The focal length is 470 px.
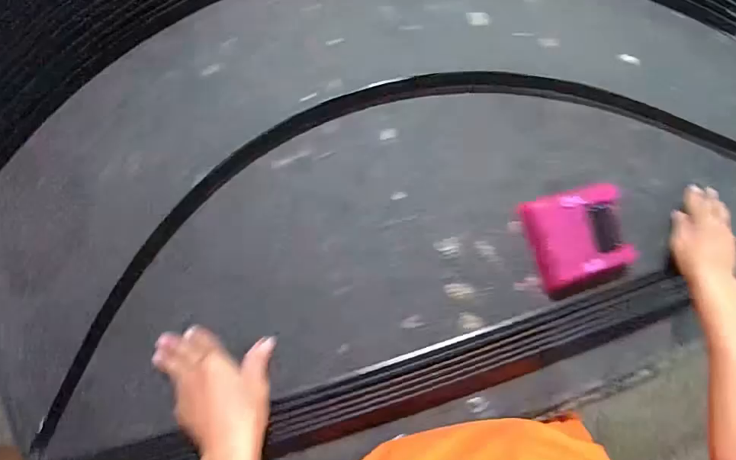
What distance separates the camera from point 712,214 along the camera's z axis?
1.514ft

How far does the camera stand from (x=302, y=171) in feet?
1.671

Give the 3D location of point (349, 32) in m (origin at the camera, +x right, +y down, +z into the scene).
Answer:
(-0.028, -0.237, 0.528)

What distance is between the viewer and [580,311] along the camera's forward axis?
0.478m

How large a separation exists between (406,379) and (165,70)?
453mm

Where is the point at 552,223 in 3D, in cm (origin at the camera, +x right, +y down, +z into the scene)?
(19.1, -1.0, 46.5)

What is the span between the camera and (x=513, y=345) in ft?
1.556

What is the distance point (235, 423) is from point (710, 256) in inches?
19.91

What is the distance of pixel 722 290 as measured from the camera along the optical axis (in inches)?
14.91

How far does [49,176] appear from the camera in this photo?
1.561 feet

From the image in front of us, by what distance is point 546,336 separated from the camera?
0.474 metres

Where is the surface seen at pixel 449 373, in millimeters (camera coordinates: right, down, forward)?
(84, 148, 469)

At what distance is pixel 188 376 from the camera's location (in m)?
0.403

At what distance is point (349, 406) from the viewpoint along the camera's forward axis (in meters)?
0.465
